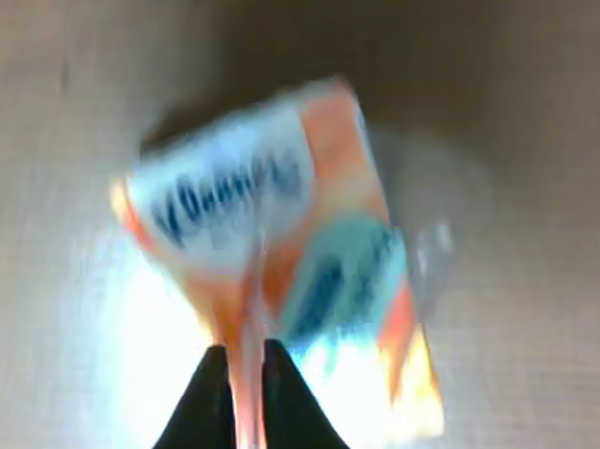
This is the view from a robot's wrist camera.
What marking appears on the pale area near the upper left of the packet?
Dark blue lettering, too blurred to read with certainty, appears there.
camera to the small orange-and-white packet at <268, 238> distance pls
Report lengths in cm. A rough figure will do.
10 centimetres
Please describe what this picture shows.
A blurry view shows a colourful packet in orange, white and teal lying on a brownish surface, with a dark gripper at the bottom edge and a bright glare beside it.
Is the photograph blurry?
Yes, it is blurry.
